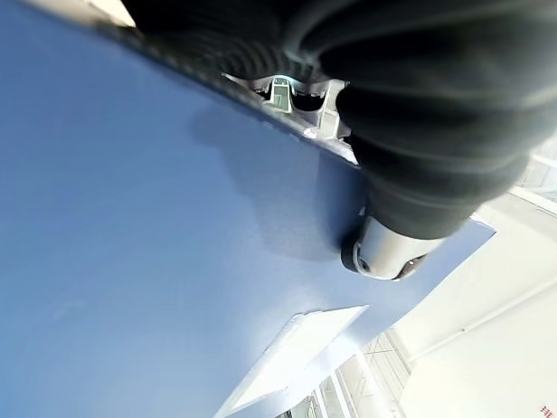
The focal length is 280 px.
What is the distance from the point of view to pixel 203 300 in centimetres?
10.3

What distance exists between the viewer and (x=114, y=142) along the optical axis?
6.4 centimetres

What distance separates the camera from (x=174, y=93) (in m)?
0.065

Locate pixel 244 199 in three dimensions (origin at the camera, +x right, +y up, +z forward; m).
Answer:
(-0.010, 0.003, 0.086)

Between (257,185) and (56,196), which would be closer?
(56,196)

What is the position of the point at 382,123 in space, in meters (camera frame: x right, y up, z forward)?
(0.021, 0.017, 0.057)

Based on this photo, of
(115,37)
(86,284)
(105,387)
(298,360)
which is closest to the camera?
(115,37)

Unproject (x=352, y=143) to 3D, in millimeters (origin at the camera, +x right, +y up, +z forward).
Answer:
(19, 16, 72)

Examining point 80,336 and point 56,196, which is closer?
point 56,196

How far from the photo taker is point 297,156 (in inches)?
3.33

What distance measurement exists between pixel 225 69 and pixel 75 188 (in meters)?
0.051

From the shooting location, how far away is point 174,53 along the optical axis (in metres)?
0.066

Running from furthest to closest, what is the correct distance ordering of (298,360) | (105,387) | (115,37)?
1. (298,360)
2. (105,387)
3. (115,37)

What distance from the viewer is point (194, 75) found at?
0.216ft

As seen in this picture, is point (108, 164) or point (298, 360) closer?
point (108, 164)

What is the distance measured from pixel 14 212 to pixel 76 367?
6.8cm

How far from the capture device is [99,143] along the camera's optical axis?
63 mm

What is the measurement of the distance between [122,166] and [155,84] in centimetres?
2.0

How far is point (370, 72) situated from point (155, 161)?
0.169 ft

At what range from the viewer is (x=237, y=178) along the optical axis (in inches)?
3.21

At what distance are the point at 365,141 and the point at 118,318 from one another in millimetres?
93

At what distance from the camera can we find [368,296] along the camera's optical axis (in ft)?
0.510

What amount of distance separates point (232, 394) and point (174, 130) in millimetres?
158
